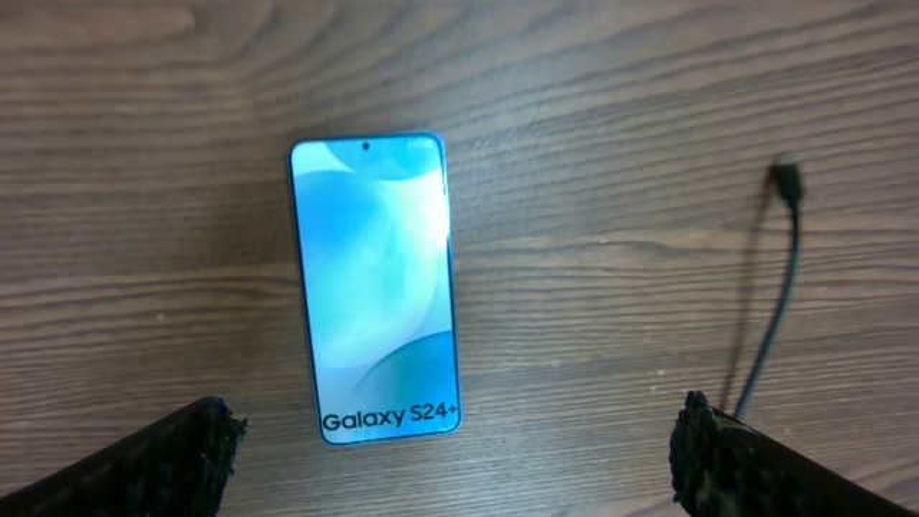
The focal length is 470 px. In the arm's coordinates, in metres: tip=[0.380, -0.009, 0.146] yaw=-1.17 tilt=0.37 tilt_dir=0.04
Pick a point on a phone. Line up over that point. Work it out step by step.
Phone: at (368, 180)
Where the gripper would land: (420, 293)
Offset right in the picture ~ -0.026 m
Offset up in the picture ~ 0.056 m
Picture right, in the arm's axes = (cos(yaw), sin(yaw)) = (cos(-1.17), sin(-1.17)) = (0.390, -0.921)
Picture up, in the arm's axes = (-sin(yaw), cos(yaw)) = (0.921, 0.390)
Move = offset right * picture right + offset up * picture up = -0.026 * (0.390, -0.921) + 0.056 * (0.921, 0.390) = (0.041, 0.046) m
New position = tip + move = (0.380, -0.009) + (0.041, 0.046) = (0.421, 0.037) m
Length of the move = sqrt(0.041**2 + 0.046**2) = 0.062 m
Lined up already (within 0.02 m)? 0.062 >= 0.02, so no
